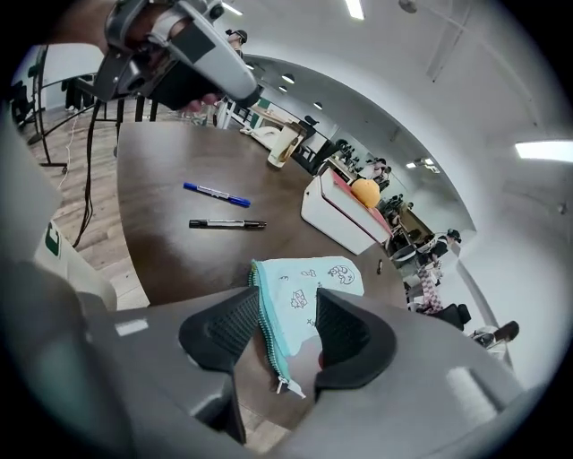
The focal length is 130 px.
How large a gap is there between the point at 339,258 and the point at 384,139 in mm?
6364

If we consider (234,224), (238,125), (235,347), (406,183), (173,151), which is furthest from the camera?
(406,183)

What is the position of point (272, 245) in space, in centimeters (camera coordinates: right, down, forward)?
(-2.7, 3.9, 26.3)

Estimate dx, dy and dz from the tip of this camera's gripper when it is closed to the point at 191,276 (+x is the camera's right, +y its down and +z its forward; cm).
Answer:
(-11.5, 1.3, 4.1)

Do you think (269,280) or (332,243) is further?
(332,243)

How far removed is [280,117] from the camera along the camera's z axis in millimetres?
2493

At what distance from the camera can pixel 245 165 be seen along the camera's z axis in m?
0.408

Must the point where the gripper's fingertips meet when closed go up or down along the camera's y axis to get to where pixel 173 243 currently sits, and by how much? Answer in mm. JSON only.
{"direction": "up", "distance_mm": 27}

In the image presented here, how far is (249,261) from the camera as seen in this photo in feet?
0.696

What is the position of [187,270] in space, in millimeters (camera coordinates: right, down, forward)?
(-129, 59, 149)

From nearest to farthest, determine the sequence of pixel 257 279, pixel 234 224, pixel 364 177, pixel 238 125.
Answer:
1. pixel 257 279
2. pixel 234 224
3. pixel 364 177
4. pixel 238 125

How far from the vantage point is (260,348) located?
13.6 cm

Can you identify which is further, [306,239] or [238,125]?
[238,125]

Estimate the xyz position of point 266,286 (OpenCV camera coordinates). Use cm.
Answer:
(-2.5, 7.8, 16.4)

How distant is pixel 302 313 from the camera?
0.160 meters

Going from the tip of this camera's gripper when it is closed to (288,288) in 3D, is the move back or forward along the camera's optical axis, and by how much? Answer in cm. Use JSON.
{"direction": "forward", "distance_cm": 7.1}

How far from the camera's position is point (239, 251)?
0.700ft

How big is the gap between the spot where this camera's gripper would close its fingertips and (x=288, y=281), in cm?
8.4

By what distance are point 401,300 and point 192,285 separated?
75.9 centimetres

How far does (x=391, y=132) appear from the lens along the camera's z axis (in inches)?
148.73

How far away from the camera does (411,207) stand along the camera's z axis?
4007 millimetres

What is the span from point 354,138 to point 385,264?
5793 mm

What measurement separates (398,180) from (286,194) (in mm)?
6568

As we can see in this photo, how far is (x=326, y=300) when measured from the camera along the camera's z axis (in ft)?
0.256

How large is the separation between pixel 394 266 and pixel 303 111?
6.204 metres

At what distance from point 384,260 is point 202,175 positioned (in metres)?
0.835

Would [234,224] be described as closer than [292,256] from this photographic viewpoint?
Yes
